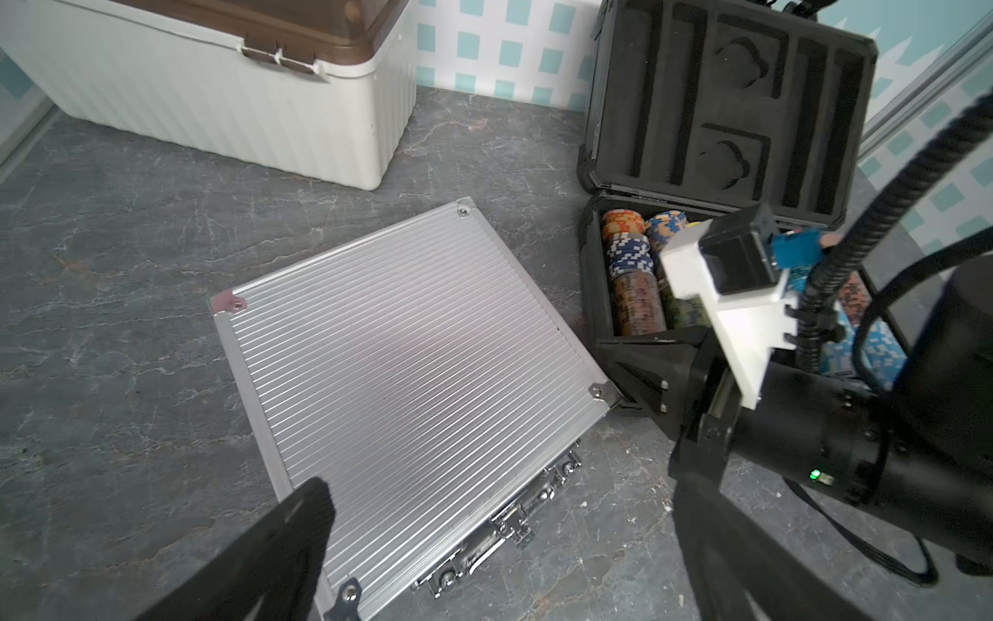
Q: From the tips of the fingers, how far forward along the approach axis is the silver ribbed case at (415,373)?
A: About 12.3 centimetres along the axis.
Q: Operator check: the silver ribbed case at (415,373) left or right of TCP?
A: Easy: left.
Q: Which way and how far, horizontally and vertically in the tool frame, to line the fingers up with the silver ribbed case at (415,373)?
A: Move 5.6 centimetres to the left and 5.6 centimetres down.
